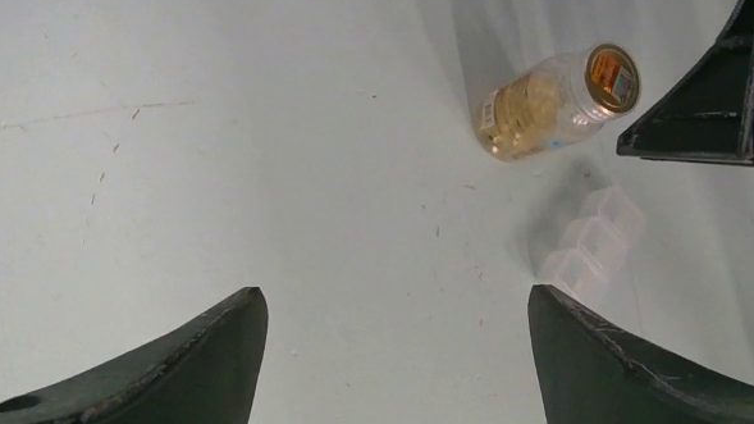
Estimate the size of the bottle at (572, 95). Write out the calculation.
Actual size: about 9.7 cm
Edge pixels: (481, 141), (633, 65)
Size in the image = sqrt((633 - 481)^2 + (141 - 65)^2) = 170 px
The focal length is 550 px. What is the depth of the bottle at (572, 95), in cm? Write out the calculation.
Distance from the camera = focal length * actual size / size in the image = 550 * 9.7 / 170 = 31.4 cm
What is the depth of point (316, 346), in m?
0.297
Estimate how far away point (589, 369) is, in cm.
10.1
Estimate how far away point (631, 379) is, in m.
0.085
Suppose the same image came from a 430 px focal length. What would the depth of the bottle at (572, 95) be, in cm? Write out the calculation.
Distance from the camera = focal length * actual size / size in the image = 430 * 9.7 / 170 = 24.5 cm
